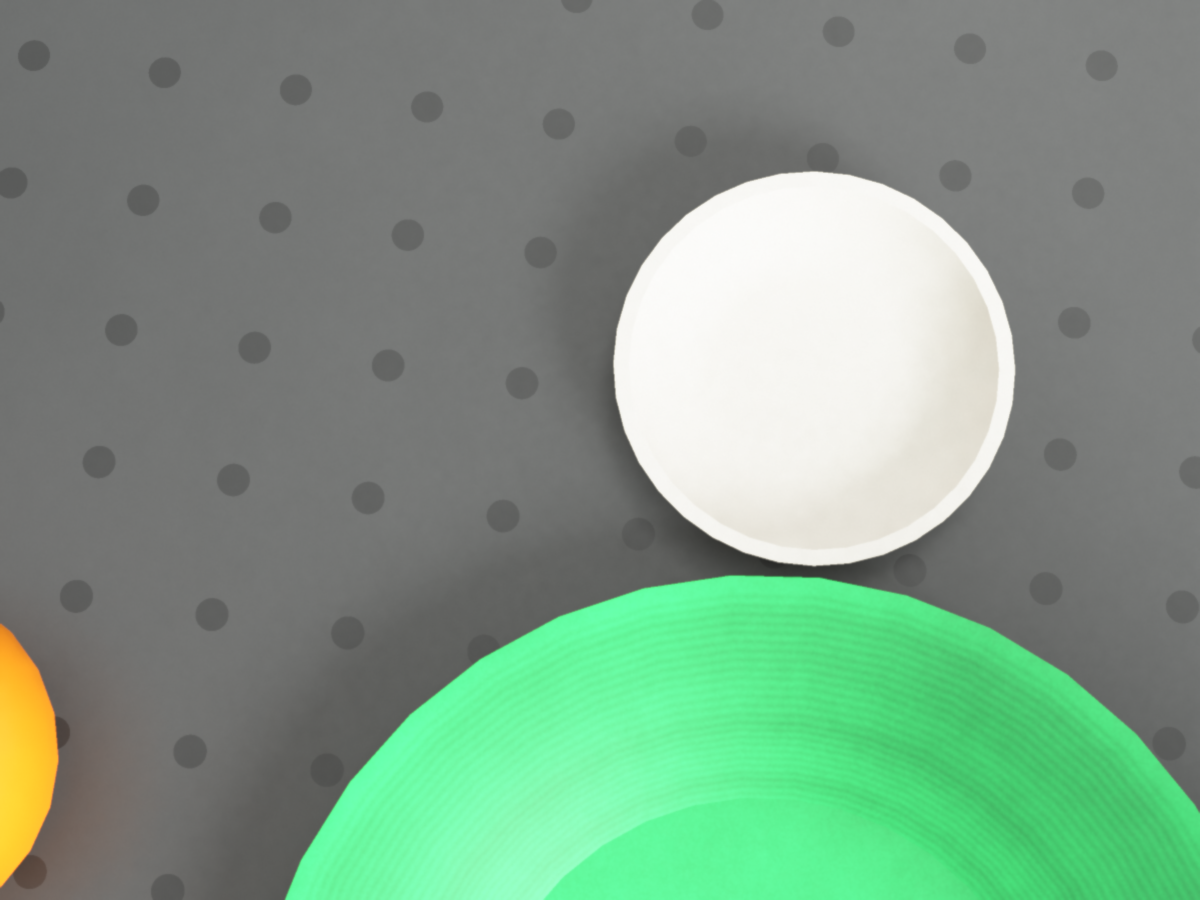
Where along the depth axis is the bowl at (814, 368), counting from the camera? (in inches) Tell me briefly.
Depth: 20.0in.
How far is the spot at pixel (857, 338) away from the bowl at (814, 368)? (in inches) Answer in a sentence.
The distance is about 0.4in.
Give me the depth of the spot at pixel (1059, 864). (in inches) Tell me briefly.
Roughly 19.2in.
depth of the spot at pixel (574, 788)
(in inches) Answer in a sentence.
It's 19.3in away.
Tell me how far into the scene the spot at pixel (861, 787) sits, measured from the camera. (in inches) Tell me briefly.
Roughly 19.4in from the viewpoint.
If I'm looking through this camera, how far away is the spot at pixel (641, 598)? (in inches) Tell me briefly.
Maybe 19.2in.
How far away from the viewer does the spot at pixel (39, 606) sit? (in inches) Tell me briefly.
About 19.9in.
